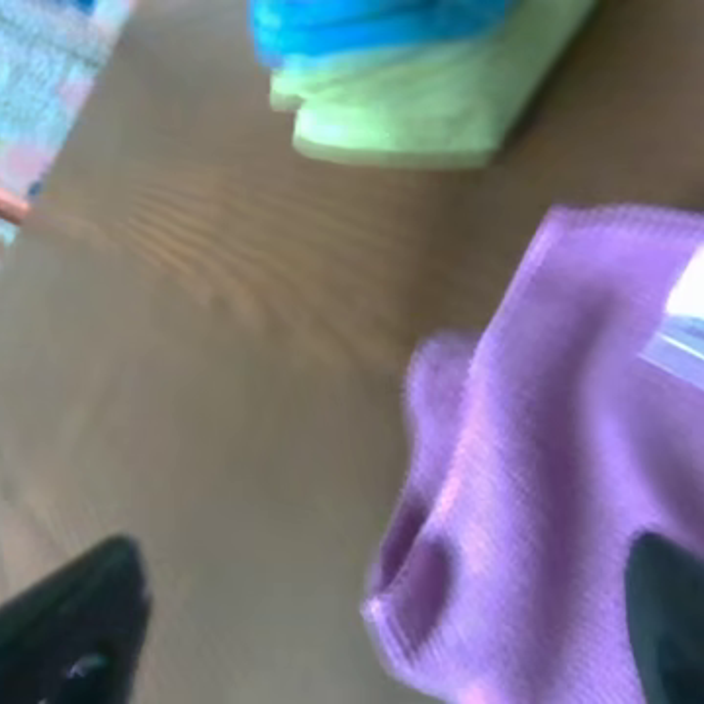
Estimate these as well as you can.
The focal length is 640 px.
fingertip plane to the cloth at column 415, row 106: 21.5 centimetres
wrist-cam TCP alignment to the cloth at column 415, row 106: Right 1.6 centimetres, up 5.3 centimetres
